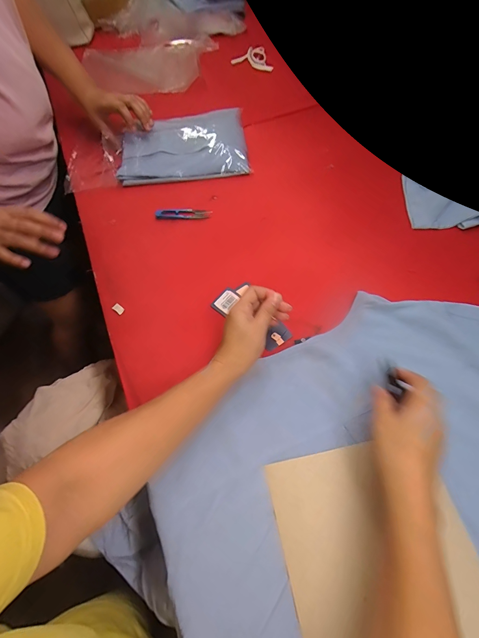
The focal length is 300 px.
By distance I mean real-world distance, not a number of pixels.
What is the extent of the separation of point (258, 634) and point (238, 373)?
0.26m

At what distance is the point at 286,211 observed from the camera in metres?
0.58

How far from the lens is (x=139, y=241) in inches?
21.89

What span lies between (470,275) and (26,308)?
1.45 m

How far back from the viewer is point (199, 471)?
36.7 cm

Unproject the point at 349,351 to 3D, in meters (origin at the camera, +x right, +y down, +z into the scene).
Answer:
(0.158, 0.046, 0.438)

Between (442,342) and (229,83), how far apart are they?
31.91 inches

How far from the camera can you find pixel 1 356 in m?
1.33

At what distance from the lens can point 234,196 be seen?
60.2cm

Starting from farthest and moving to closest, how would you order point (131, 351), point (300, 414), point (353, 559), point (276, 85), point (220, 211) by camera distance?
point (276, 85), point (220, 211), point (131, 351), point (300, 414), point (353, 559)

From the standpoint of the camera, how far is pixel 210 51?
883mm

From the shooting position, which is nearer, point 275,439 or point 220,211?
point 275,439

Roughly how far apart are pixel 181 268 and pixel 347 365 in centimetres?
32.2

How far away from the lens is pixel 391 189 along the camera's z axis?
1.916 feet

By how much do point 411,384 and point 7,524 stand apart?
15.25 inches

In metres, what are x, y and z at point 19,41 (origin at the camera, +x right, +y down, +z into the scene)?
(-0.392, -0.496, 0.543)

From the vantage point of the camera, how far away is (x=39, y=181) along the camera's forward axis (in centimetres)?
67.1

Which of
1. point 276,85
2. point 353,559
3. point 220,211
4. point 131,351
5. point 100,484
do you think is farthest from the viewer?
point 276,85

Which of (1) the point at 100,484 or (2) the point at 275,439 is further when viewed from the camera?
(2) the point at 275,439

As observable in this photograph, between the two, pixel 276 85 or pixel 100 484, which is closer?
pixel 100 484

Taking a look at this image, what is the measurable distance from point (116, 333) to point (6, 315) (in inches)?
42.28

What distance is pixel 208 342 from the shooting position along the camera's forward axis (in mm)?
498

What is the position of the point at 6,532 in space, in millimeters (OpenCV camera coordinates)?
(-156, 144, 204)
